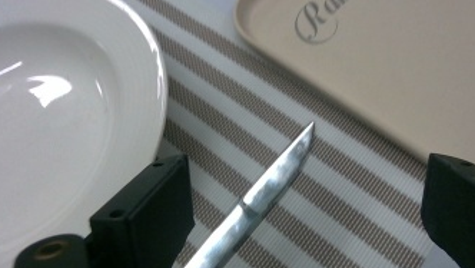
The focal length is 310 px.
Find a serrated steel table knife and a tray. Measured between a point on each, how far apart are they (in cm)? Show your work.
Serrated steel table knife: pixel (248, 212), depth ≈ 16.3 cm
Tray: pixel (448, 55), depth ≈ 19.3 cm
Offset across the image ≈ 15.3 cm
Depth offset = 19.3 - 16.3 = 3.0 cm
Distance = √(offset across the image² + depth offset²) = √(15.3² + 3.0²) = 15.6 cm
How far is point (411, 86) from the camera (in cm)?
18.6
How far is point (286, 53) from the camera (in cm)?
20.1
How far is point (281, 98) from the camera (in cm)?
19.1
